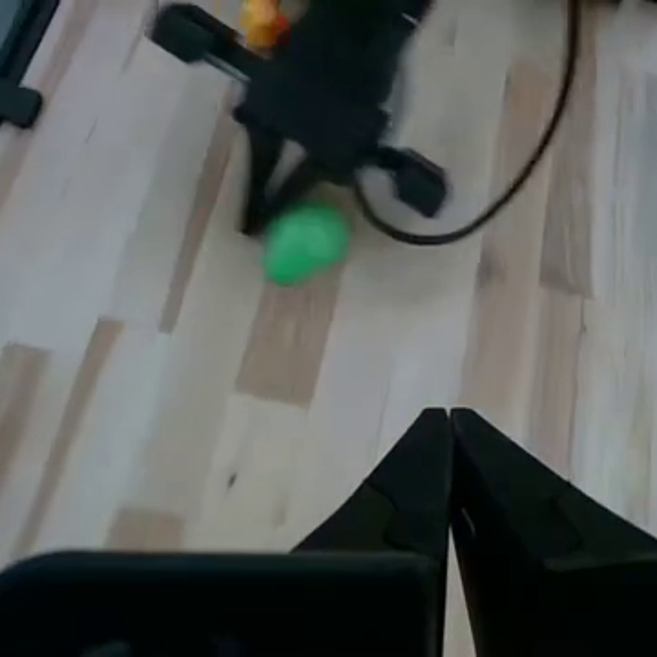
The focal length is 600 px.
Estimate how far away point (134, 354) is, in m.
0.344
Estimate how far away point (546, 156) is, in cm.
43.9
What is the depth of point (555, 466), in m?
0.368
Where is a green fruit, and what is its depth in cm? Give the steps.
Location: (309, 230)
Endpoints: (264, 262), (345, 221)
Apparent size = sqrt((345 - 264)^2 + (262 - 221)^2) = 91 px
Real size: about 5.7 cm
Depth = focal length * real size / apparent size = 600 * 5.7 / 91 = 37.6 cm
